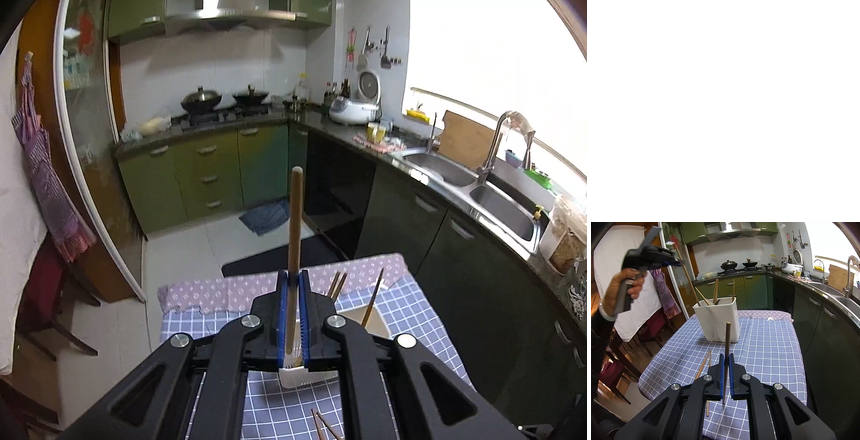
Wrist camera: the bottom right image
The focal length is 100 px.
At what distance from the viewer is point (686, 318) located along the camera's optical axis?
1446 mm

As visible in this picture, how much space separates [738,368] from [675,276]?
1485 millimetres

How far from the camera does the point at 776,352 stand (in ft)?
1.021

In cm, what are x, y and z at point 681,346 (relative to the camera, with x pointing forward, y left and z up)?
(43.6, 19.3, -6.4)

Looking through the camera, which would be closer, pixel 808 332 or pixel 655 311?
pixel 808 332

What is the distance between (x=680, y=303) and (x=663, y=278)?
16.87 inches

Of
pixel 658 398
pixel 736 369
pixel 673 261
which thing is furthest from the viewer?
pixel 673 261

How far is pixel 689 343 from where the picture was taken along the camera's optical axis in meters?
0.445

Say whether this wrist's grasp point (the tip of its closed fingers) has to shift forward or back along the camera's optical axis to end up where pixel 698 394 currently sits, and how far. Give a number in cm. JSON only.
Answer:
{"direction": "back", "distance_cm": 6.9}

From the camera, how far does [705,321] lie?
36.2 centimetres

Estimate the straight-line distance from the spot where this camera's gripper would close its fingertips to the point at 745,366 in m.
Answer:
0.193

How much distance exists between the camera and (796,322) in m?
0.909

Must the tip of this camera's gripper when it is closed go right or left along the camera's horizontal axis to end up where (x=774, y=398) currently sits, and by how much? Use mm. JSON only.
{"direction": "right", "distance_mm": 35}

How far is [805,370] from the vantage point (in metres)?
0.754

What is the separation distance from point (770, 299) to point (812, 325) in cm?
112.8

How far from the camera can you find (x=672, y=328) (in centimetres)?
161.6

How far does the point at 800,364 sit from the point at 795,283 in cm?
86.7

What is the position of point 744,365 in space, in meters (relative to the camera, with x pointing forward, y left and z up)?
(0.303, -0.060, -0.101)

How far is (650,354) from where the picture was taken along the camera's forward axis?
4.916 feet

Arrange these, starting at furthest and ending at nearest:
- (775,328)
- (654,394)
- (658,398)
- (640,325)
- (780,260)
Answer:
(780,260) > (640,325) > (775,328) > (654,394) > (658,398)

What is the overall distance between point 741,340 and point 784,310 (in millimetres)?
1083

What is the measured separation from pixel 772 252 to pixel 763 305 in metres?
1.296

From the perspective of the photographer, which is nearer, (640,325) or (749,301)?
(640,325)

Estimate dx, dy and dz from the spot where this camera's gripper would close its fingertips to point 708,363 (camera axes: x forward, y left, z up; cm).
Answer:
(20.9, 5.7, -6.8)

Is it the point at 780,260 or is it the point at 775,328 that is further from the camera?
the point at 780,260

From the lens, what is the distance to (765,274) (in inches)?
57.09

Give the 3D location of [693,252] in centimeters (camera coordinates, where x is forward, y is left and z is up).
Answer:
(165.6, 66.5, 173.8)
